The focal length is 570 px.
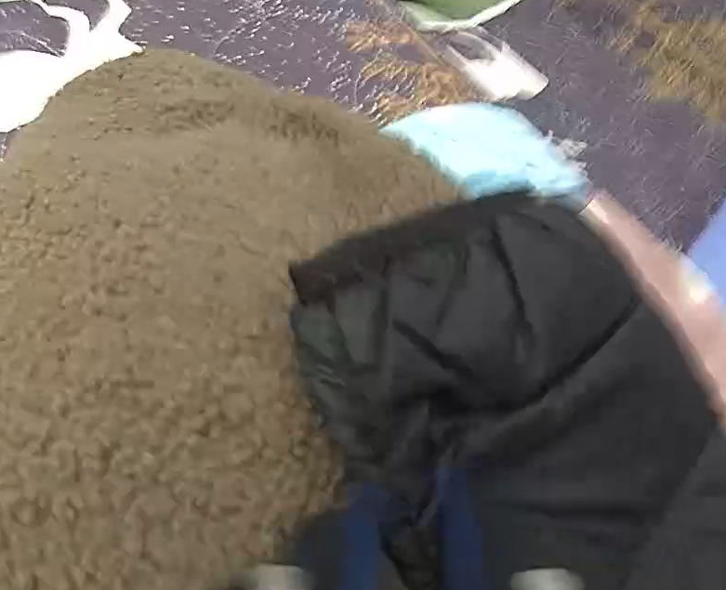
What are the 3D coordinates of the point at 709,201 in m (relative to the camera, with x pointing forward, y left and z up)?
(0.612, -0.427, 0.125)

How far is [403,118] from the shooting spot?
369mm

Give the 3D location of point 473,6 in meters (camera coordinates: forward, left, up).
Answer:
(0.850, -0.173, 0.482)

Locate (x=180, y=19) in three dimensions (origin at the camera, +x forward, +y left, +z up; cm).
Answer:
(36.2, 13.3, 19.8)

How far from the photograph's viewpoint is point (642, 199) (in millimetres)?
646

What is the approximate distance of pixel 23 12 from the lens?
0.34 m

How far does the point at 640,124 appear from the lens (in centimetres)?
68.8

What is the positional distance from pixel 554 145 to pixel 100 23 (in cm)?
53.7

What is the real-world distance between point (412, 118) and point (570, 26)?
54.6cm

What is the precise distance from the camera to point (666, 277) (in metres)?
0.47

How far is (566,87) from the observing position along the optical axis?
0.72 m

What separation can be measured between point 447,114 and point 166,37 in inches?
8.01

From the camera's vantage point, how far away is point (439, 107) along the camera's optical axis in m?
0.39

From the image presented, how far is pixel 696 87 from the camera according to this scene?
664mm

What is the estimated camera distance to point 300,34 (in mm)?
391
